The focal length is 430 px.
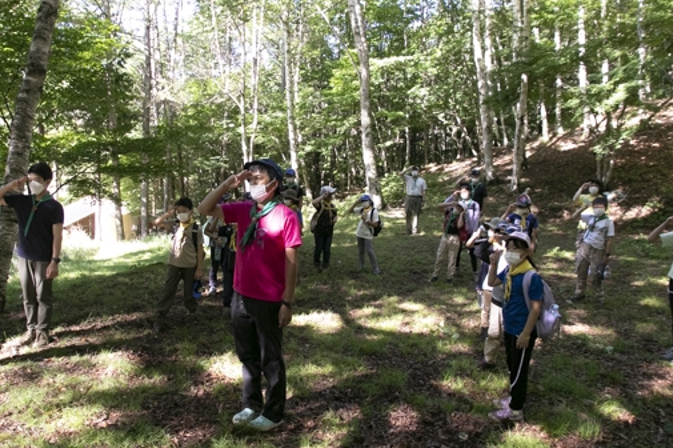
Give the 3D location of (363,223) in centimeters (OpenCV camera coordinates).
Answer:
(52, -1, 862)

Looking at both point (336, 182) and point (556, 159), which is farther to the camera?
point (336, 182)

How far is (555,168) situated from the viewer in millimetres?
18877

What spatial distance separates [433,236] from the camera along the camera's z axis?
13.1m

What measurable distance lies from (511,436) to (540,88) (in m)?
15.8

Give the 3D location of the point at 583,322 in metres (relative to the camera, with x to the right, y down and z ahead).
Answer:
(3.61, 1.44, 6.50)

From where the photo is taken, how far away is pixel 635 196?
1503cm

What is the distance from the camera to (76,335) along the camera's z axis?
18.0 feet

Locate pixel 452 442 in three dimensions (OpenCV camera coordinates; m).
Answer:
(0.96, 1.82, 3.64)

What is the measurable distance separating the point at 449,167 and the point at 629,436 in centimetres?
2430

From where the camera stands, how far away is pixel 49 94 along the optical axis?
336 inches

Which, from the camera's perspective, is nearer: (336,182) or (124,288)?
(124,288)

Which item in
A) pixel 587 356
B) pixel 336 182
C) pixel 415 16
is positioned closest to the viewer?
pixel 587 356

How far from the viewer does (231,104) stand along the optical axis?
2782 centimetres

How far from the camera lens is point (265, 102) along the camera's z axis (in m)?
27.8

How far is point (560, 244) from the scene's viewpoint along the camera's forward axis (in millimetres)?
12116

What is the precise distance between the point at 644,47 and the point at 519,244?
13.7 m

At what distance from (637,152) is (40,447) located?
20883 mm

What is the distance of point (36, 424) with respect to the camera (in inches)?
139

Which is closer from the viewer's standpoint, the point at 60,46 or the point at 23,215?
the point at 23,215

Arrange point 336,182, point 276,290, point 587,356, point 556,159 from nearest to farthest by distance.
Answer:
point 276,290, point 587,356, point 556,159, point 336,182

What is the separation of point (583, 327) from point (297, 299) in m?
4.29

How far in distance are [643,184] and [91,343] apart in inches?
684
